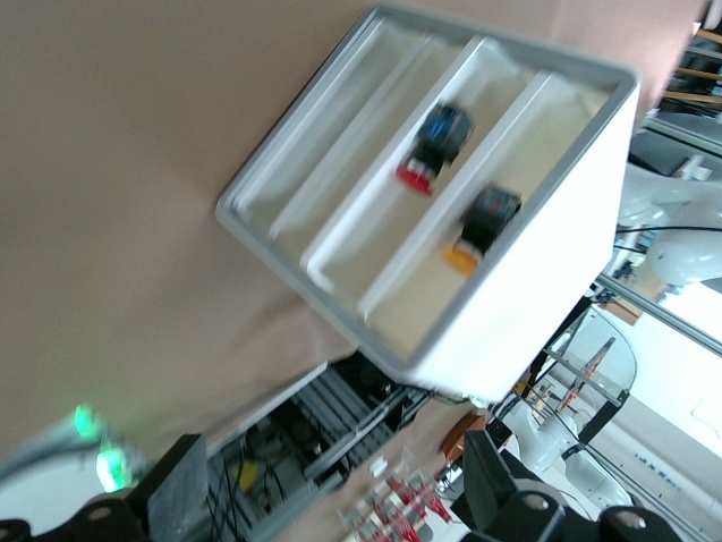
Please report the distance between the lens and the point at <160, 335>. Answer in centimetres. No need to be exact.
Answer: 52cm
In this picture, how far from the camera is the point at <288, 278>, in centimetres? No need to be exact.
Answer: 39cm
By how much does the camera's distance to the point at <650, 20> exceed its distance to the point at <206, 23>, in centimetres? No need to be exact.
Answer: 59cm
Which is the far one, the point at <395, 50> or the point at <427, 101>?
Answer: the point at <395, 50>
